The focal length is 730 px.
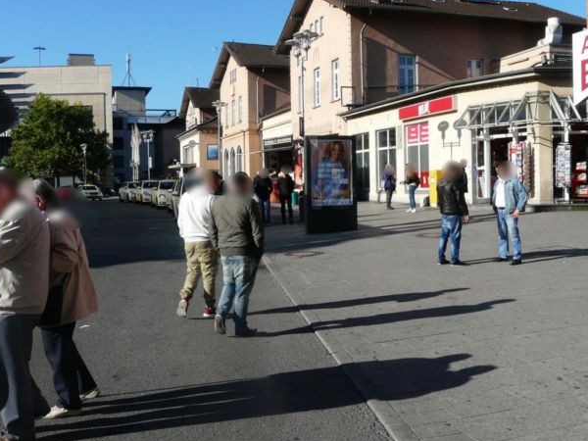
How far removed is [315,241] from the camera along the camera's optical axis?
1698 cm

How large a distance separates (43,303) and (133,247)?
12.7 meters

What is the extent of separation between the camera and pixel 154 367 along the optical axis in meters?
6.32

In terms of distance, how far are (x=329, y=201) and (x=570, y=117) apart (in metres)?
8.64

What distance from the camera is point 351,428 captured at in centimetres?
481

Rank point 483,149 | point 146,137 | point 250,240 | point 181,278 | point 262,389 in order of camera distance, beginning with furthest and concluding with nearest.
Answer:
point 146,137 > point 483,149 > point 181,278 > point 250,240 > point 262,389

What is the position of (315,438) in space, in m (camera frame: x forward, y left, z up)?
(4.63, -0.13, -1.36)

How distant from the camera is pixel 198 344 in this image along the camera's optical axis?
23.6 feet

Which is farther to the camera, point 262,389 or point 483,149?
point 483,149

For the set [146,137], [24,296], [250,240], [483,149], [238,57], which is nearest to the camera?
[24,296]

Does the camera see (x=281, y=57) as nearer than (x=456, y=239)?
No

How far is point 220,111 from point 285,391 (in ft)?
175

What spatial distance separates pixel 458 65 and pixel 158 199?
16212 mm

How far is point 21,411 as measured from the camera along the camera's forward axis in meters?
4.42

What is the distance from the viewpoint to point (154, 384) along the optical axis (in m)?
5.81

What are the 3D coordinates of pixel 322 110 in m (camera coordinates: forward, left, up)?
(37.17, -1.47, 5.60)

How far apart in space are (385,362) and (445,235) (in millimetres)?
5754

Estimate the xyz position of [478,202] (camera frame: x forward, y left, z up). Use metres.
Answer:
(24.64, -6.19, 0.61)

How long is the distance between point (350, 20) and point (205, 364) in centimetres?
2872

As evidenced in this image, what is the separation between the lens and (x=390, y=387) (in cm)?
565

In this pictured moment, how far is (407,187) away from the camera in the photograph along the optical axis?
2733 centimetres

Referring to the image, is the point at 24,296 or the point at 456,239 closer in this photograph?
the point at 24,296

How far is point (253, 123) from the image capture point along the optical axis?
51.5 m
